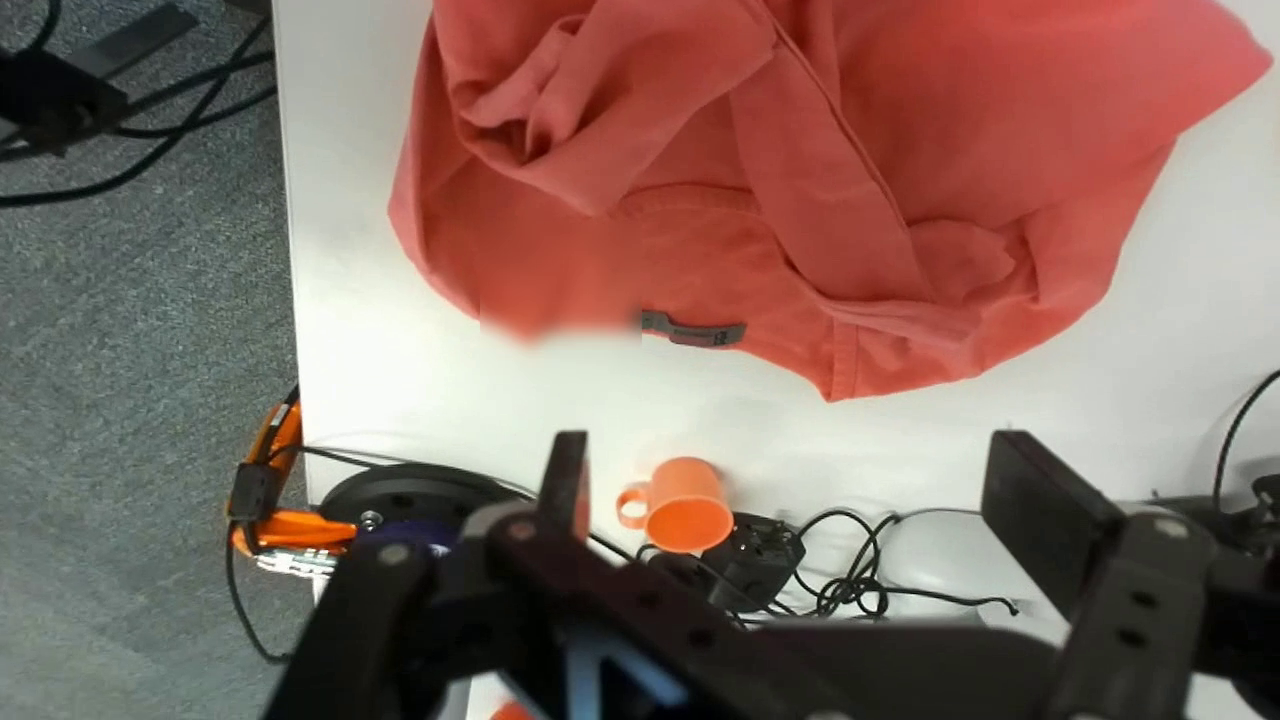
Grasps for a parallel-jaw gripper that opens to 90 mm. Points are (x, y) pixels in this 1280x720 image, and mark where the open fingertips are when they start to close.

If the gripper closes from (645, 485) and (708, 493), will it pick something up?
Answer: No

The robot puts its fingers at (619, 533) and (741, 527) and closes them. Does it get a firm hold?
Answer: No

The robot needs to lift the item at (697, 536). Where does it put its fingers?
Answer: [[614, 482], [737, 496]]

